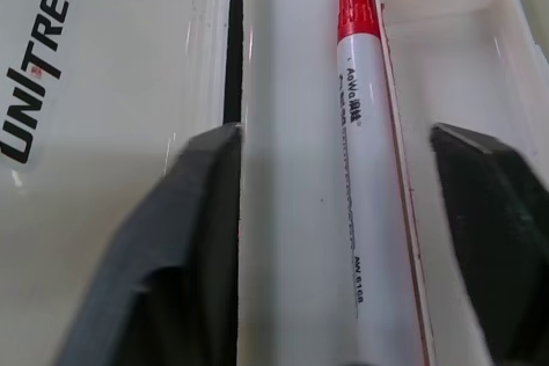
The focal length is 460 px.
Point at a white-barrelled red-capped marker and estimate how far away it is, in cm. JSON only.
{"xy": [388, 328], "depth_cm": 9.8}
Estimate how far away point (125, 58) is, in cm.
11.9
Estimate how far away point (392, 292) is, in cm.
10.1
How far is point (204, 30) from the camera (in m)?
0.145
